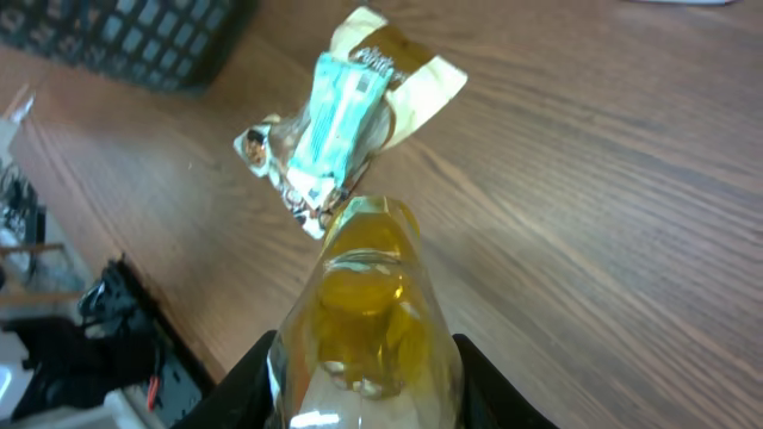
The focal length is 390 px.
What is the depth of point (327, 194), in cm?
39.6
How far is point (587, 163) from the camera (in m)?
0.330
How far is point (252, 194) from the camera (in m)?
0.472
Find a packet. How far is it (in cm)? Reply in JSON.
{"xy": [385, 84], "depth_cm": 37.7}
